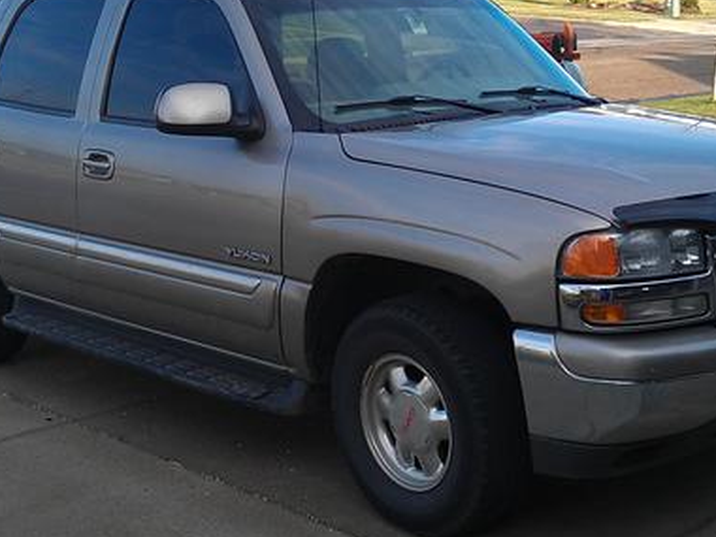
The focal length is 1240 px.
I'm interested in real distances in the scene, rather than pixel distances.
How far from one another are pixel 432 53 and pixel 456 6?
494 millimetres

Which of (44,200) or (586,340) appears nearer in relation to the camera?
(586,340)

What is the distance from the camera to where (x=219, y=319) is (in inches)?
186

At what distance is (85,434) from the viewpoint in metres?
5.33

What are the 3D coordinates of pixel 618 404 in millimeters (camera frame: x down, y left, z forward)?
(393, -755, 3581)

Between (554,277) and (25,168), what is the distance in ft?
9.43

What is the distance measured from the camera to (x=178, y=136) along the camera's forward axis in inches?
191

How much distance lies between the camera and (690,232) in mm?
3685

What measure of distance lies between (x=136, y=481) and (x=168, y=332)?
0.61 metres

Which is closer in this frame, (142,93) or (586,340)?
(586,340)

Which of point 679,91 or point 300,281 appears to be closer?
point 300,281

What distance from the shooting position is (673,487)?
15.0ft

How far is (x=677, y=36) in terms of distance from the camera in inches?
1317

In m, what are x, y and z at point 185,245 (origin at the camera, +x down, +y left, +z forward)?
(-0.09, 0.66, 4.80)

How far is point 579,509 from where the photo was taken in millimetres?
4423

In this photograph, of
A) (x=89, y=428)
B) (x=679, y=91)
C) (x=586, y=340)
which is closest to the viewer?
(x=586, y=340)

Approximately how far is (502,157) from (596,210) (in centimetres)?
47

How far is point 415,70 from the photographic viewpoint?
16.1 feet

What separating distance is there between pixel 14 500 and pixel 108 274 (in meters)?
1.02

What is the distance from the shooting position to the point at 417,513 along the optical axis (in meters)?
4.17

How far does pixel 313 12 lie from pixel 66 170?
129cm

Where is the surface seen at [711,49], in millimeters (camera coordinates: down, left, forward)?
(-5100, -8244, 28646)

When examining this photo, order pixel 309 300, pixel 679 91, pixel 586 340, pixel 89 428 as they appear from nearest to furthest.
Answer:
pixel 586 340
pixel 309 300
pixel 89 428
pixel 679 91
